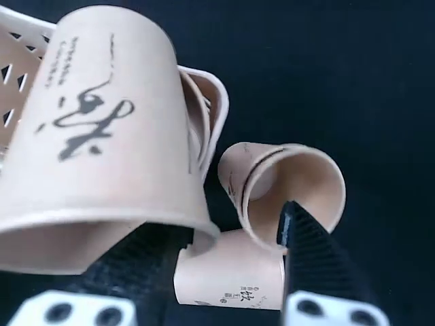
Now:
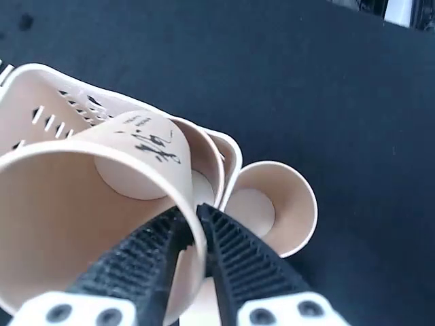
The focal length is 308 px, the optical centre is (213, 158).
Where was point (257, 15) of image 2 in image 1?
out of view
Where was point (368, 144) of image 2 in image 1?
[371, 86]
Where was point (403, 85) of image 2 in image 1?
[410, 17]
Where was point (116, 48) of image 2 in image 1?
out of view
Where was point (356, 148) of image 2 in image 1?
[358, 91]
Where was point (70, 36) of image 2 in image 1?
out of view
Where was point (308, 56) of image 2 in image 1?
out of view
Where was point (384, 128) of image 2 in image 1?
[389, 67]
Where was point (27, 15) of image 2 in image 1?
out of view
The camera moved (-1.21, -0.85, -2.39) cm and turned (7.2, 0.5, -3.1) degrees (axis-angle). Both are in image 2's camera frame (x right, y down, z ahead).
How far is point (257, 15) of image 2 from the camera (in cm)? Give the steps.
Match in image 1: out of view, so can't triangulate
Depth by eye ≈ 36.3 cm
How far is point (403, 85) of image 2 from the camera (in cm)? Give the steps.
Match in image 1: (410, 17)
Lens distortion: small
With the camera's turn undone = (410, 17) rotated by (-7.2, -0.5, 3.1) degrees = (403, 72)
Shift in y = 72 - 85 = -13 px
Pixels from centre = 72 - 158 = -86 px
Depth = (focal length · move down - pixels from centre · move ahead) / shift = (308 · (-0.85) - (-86) · (-2.39)) / (-13) = (-261.8 - 205.54) / (-13) = -467.34 / (-13) = 35.9 cm
